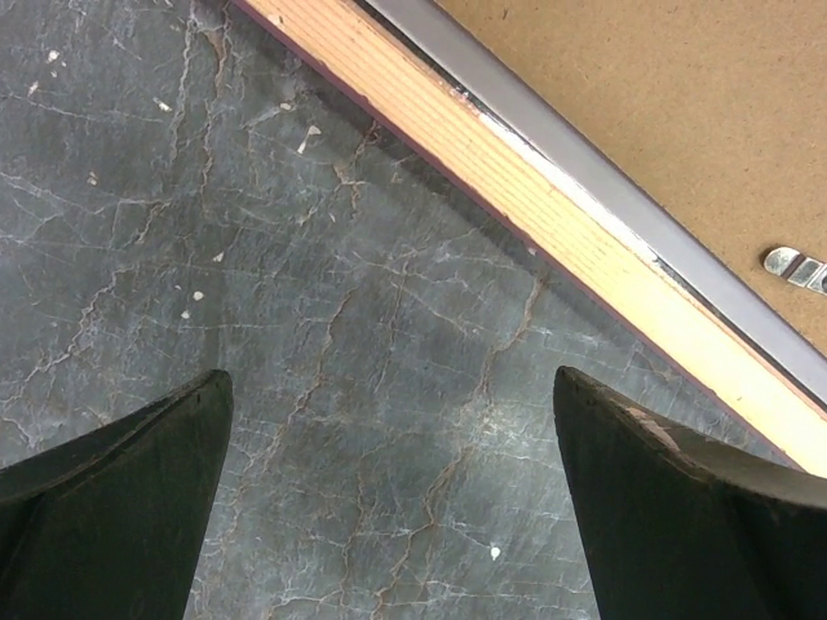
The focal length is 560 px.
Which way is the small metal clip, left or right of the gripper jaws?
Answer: right
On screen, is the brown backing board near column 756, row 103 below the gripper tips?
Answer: no
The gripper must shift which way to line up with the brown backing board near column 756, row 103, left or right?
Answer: right
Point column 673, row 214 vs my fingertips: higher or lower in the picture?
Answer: higher
